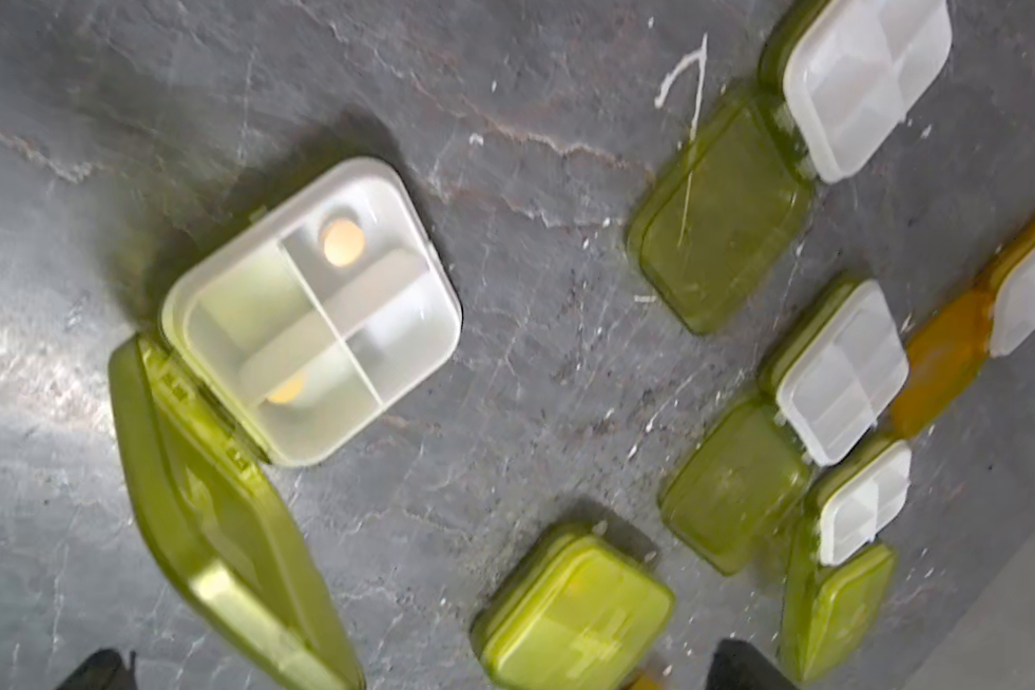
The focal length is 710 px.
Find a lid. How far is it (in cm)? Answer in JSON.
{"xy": [721, 218], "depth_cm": 24.7}
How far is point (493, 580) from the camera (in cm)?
29.1
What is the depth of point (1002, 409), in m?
0.502
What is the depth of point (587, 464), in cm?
28.9
